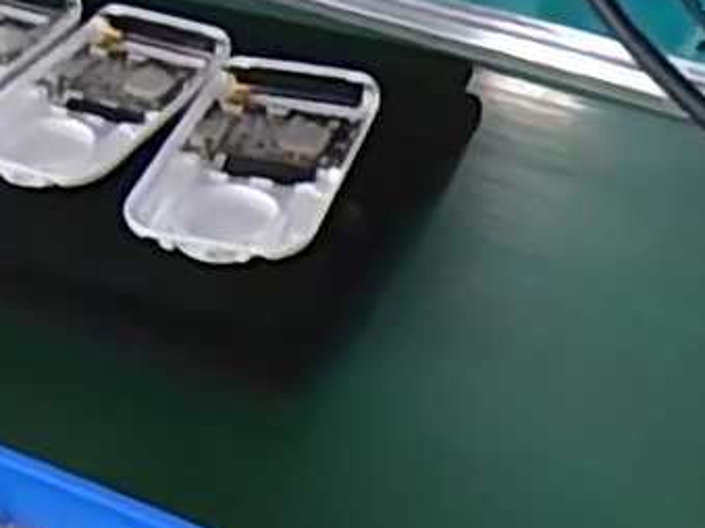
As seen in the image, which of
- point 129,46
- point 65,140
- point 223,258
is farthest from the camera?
point 129,46

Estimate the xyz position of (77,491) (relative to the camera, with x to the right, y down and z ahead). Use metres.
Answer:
(-0.113, 0.093, 0.525)

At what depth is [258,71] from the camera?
719 mm

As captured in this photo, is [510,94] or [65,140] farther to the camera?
[510,94]

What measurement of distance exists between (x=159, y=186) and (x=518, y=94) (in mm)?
236

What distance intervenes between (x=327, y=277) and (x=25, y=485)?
18.3 cm

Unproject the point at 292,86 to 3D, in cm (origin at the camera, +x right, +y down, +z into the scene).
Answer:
(-3.3, -9.6, 70.7)

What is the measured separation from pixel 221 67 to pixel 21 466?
0.28 metres

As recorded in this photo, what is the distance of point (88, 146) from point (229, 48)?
113 mm

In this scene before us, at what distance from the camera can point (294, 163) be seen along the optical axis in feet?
2.17

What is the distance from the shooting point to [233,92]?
0.71 m

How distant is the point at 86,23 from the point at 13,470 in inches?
12.95

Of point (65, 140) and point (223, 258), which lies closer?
point (223, 258)

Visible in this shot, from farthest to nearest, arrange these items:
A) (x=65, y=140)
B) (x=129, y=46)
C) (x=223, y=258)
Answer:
(x=129, y=46)
(x=65, y=140)
(x=223, y=258)

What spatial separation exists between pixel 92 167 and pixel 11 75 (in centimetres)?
11.6

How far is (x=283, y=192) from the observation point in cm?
64.0

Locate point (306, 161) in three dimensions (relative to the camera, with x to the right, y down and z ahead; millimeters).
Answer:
(-24, -52, 663)

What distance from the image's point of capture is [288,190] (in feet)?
2.11

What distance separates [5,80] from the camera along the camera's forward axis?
72.7cm

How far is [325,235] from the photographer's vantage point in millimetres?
632

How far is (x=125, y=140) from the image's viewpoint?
26.57 inches

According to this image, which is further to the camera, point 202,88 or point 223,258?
point 202,88

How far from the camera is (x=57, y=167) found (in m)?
0.64
